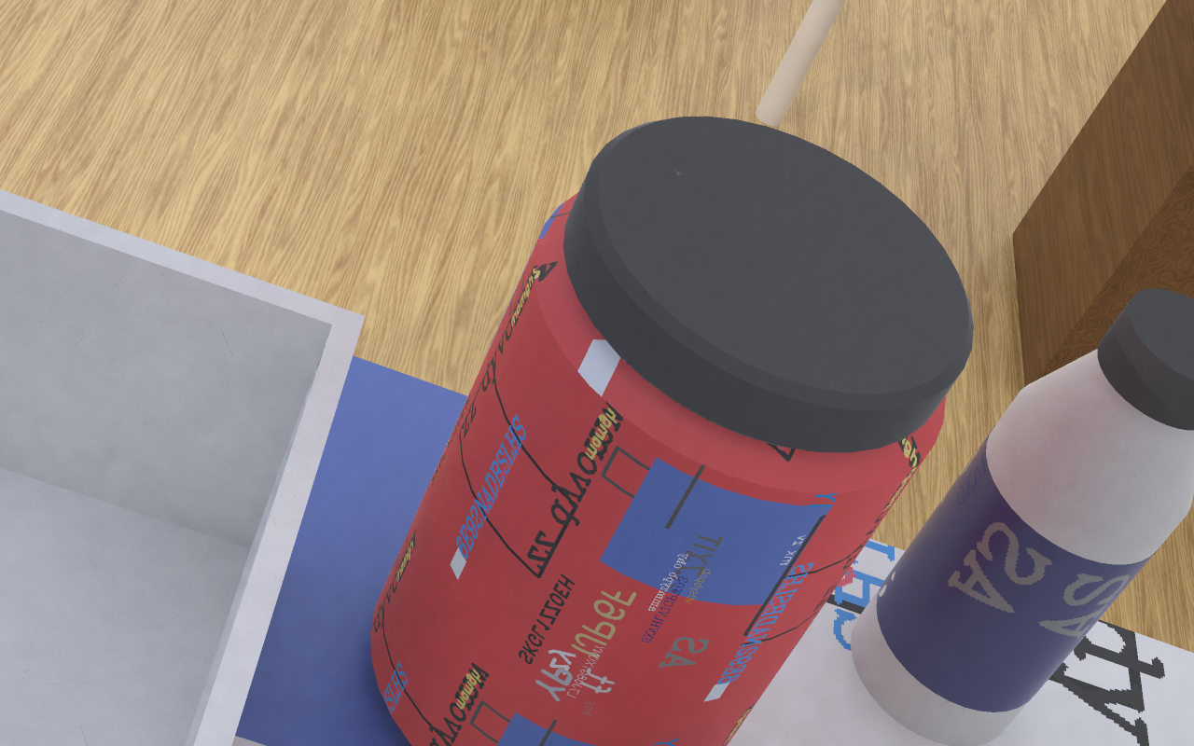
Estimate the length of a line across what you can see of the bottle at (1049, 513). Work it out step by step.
Real size: about 4.5 cm
Edge pixels: (975, 453), (1131, 581)
Size in the image = sqrt((1131 - 975)^2 + (581 - 453)^2) = 202 px
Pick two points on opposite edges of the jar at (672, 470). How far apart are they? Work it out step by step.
Real size: about 8.1 cm
Edge pixels: (473, 382), (858, 553)
Size in the image = sqrt((858 - 473)^2 + (553 - 382)^2) = 421 px
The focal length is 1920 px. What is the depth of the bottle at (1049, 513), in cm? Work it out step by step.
Distance from the camera = focal length * real size / size in the image = 1920 * 4.5 / 202 = 42.8 cm
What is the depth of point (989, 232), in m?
1.924
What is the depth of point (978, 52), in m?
2.188
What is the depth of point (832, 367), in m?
0.331
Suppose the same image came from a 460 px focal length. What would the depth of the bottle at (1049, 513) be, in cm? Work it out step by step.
Distance from the camera = focal length * real size / size in the image = 460 * 4.5 / 202 = 10.2 cm
